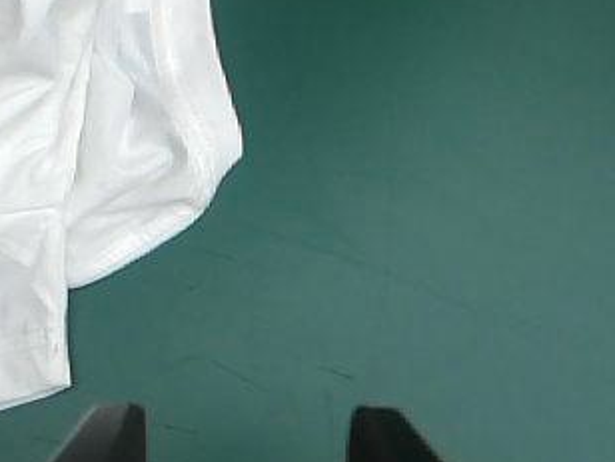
Please report the distance between the lens and the spot at pixel (536, 447).
A) 1.73 metres
B) 0.37 metres
C) 0.80 metres
D) 0.17 metres
B
Has the spot at pixel (296, 419) got more than 0.1 metres of space between it and the camera?
A) Yes
B) No
A
How far into the scene is the spot at pixel (156, 365), counting from the camera?
A) 0.17 metres
B) 0.37 metres
B
What's the spatial distance between the spot at pixel (264, 127) and the spot at pixel (380, 15)?
A) 0.02 metres
B) 0.04 metres
C) 0.07 metres
C
Please tell me the depth of the spot at pixel (264, 127) as seen from the camera.
A) 0.81 metres
B) 0.39 metres
C) 0.19 metres
B
In this picture, how far from the camera is the spot at pixel (536, 39)?
A) 0.41 metres
B) 0.23 metres
A
I'd like the distance from the camera to the spot at pixel (380, 15).
A) 0.28 metres
B) 0.19 metres
C) 0.40 metres
C
Straight-line distance, the spot at pixel (296, 419) to the spot at pixel (536, 39)?
A) 0.18 metres
B) 0.58 metres
C) 0.27 metres
D) 0.39 metres
A
